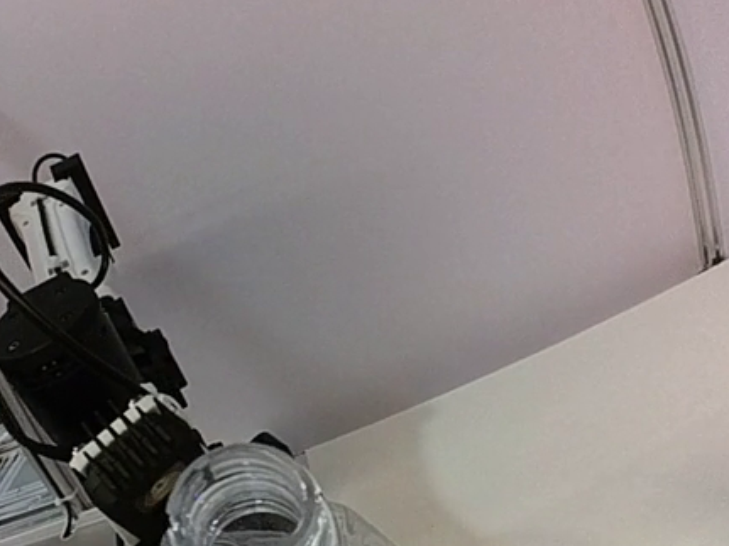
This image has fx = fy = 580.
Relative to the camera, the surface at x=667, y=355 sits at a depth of 589 mm.
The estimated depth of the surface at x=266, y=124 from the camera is 653 mm.
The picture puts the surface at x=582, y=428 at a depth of 536 mm.
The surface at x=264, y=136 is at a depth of 655 mm.
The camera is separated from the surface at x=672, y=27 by 702 mm.
